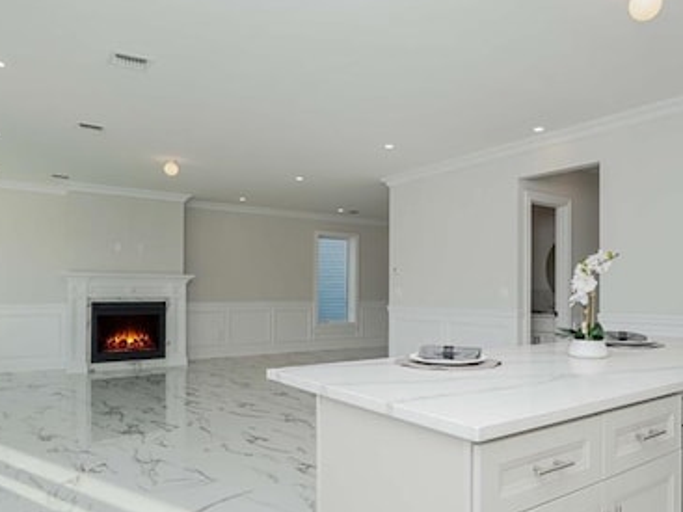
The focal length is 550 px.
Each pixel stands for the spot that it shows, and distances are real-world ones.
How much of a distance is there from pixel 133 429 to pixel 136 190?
454cm

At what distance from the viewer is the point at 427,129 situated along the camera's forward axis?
16.5ft

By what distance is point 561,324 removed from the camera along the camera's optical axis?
5.55 m

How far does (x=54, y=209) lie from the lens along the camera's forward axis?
7963mm

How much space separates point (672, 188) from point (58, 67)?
14.5 ft

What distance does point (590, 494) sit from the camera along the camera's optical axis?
130 cm

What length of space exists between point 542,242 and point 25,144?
18.7 ft

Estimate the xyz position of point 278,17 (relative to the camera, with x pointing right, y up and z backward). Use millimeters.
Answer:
(-320, 1255, -3049)

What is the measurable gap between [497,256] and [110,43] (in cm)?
391

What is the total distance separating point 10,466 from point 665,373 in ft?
12.7

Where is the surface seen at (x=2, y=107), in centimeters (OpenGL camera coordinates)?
(-263, 115, -467)

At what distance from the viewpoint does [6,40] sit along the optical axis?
3.42 m

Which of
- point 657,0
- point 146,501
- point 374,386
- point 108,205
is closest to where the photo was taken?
point 374,386

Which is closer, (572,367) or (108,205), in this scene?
(572,367)

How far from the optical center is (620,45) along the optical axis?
10.5 ft

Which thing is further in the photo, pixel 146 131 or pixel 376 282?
pixel 376 282

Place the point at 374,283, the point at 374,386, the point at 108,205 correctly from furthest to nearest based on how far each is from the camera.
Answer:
the point at 374,283 → the point at 108,205 → the point at 374,386

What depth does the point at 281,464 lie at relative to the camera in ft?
11.8

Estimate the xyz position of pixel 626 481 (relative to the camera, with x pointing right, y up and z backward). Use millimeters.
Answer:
(766, -605, -1389)

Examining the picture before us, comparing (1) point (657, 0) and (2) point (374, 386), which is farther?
(1) point (657, 0)

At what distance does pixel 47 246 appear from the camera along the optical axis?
311 inches

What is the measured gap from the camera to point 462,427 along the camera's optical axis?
1.09 meters

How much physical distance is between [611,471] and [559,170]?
4.20m
